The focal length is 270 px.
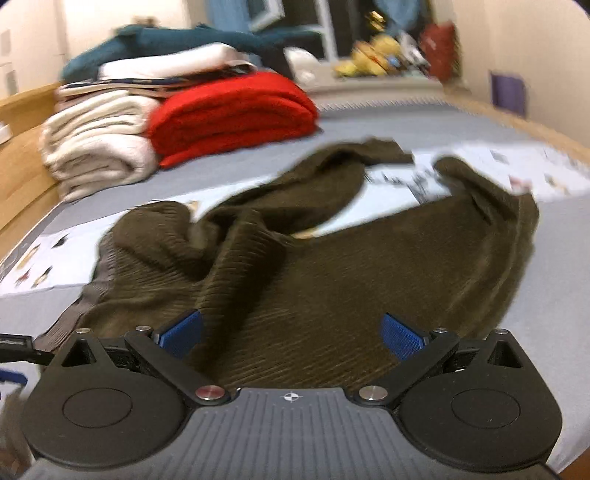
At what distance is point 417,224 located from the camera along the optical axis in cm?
37.3

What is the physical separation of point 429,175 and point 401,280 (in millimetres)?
330

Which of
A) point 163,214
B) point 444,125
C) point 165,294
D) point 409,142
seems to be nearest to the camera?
point 165,294

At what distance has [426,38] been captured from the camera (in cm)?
118.7

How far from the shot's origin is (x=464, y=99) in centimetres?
115.8

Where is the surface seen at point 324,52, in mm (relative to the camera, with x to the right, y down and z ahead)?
(257, -1583, 1823)

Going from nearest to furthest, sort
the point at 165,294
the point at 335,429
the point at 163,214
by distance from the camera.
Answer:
the point at 335,429
the point at 165,294
the point at 163,214

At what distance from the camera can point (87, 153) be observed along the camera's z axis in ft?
2.618

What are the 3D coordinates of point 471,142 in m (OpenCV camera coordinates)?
(0.538, -0.317, 0.660)

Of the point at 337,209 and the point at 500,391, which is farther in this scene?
the point at 337,209

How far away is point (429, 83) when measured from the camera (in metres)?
1.206

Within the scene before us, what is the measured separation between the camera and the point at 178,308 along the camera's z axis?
30.9 centimetres

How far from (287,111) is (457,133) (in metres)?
0.574

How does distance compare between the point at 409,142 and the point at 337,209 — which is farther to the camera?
the point at 409,142

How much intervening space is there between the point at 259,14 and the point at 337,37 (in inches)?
28.26

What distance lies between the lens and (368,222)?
1.308 feet

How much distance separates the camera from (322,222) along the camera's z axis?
0.431 meters

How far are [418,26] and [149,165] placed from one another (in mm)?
1882

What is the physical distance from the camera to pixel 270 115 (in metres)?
0.817

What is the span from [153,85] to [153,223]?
780mm

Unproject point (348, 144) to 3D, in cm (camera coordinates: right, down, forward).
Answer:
(12.3, -23.1, 57.9)

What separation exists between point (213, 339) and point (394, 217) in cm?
30.5

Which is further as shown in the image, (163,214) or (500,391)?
(163,214)
